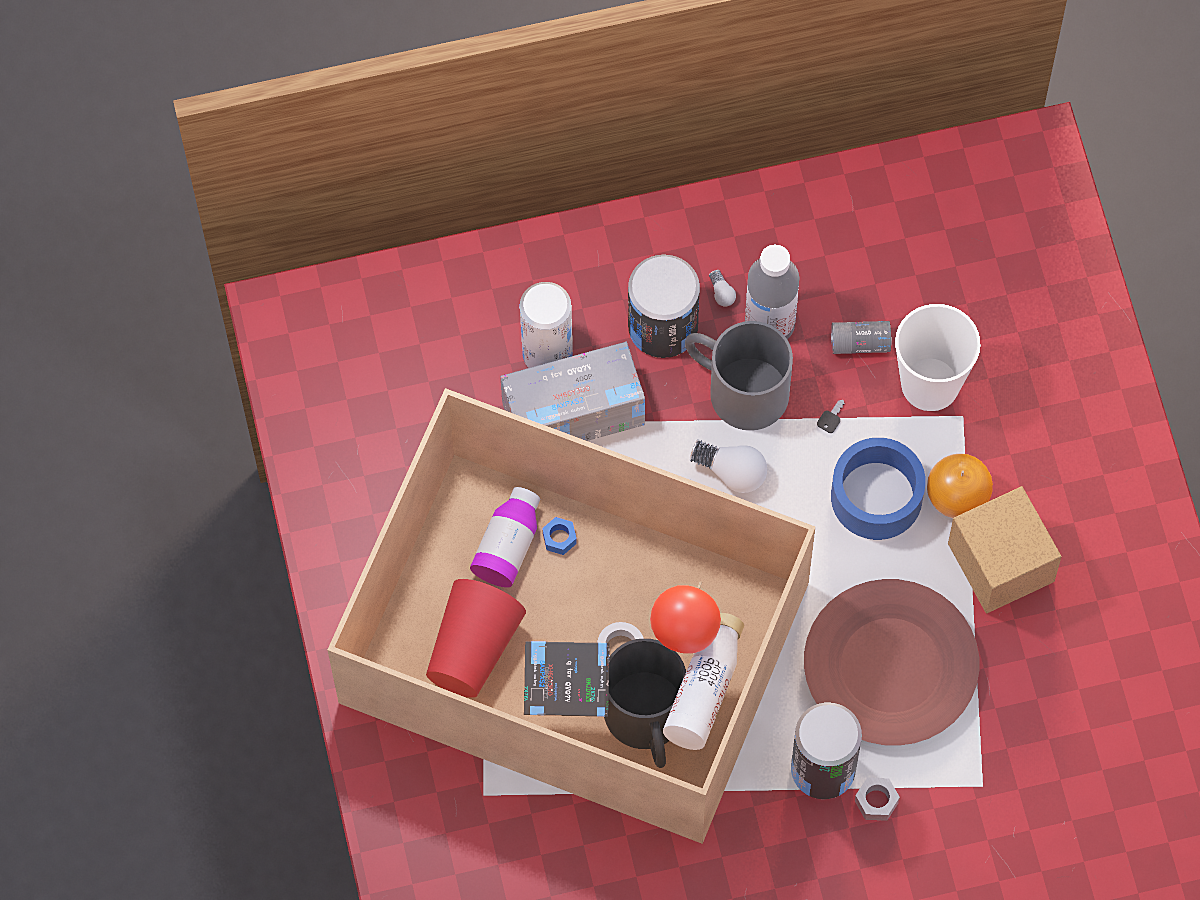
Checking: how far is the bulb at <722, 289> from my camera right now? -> Approximately 438 cm.
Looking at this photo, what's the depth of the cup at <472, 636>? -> Approximately 418 cm.
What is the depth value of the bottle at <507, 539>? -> Approximately 425 cm.
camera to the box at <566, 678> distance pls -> Approximately 410 cm.
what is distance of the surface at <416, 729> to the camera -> Approximately 421 cm.
